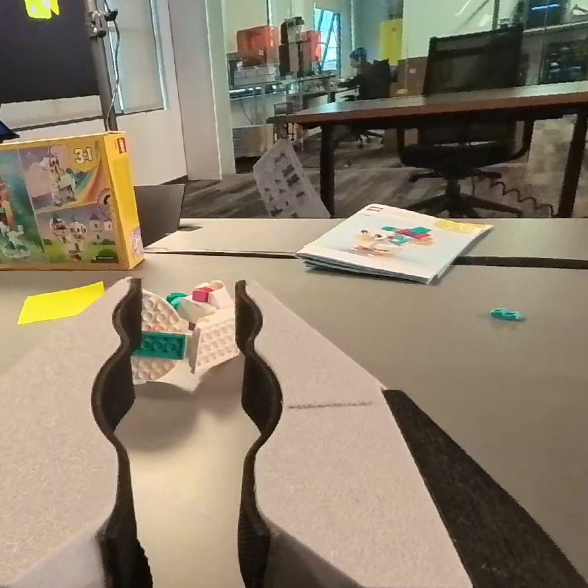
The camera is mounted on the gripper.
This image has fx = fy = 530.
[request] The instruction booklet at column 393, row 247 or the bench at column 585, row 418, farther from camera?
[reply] The instruction booklet
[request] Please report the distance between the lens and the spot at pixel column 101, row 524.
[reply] 6.5 cm
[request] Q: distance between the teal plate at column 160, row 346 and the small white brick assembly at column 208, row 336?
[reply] 3.1 cm
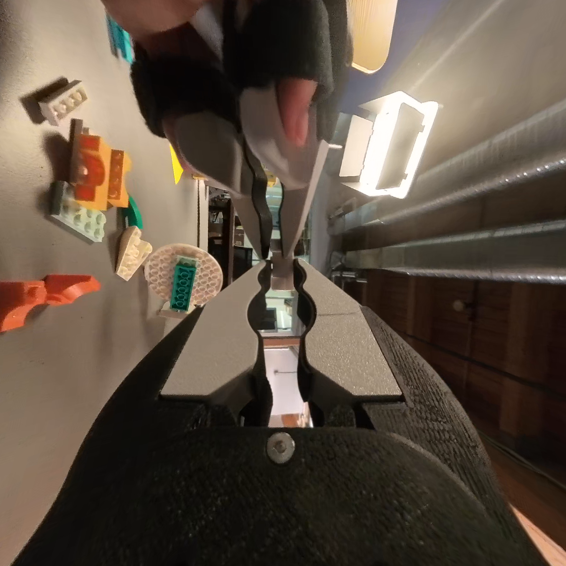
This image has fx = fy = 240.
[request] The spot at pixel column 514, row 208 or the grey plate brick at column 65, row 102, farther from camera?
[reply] The spot at pixel column 514, row 208
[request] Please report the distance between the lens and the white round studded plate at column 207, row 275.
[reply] 21.0 cm
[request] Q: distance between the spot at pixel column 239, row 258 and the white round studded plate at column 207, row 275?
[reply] 320.9 cm
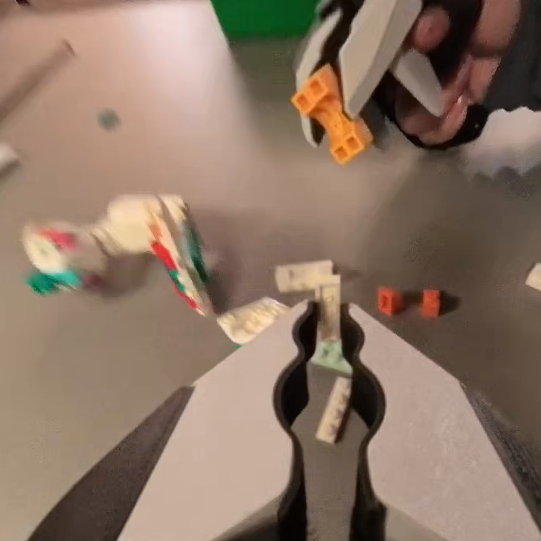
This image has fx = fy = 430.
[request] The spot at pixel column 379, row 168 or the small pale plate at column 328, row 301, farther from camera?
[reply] The spot at pixel column 379, row 168
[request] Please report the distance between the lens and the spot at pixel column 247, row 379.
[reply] 9.7 cm
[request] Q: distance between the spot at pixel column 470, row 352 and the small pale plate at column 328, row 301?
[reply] 9.7 cm
